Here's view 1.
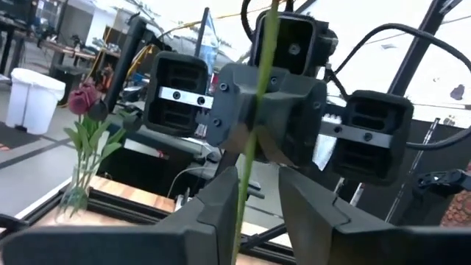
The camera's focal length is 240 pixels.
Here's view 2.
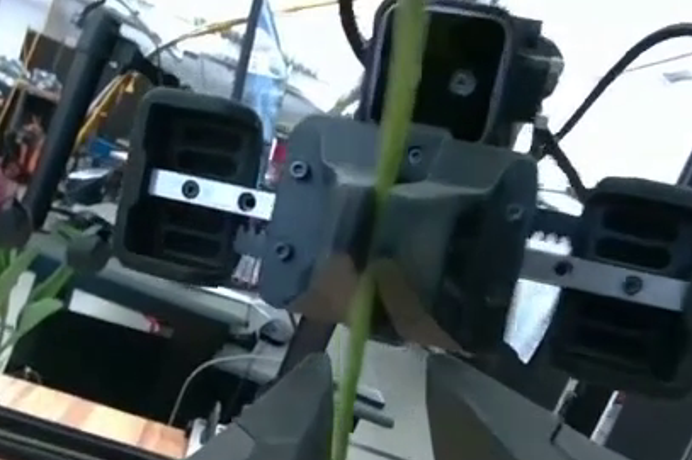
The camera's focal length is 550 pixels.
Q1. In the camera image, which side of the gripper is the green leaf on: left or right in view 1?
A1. left

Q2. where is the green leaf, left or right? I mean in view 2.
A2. left

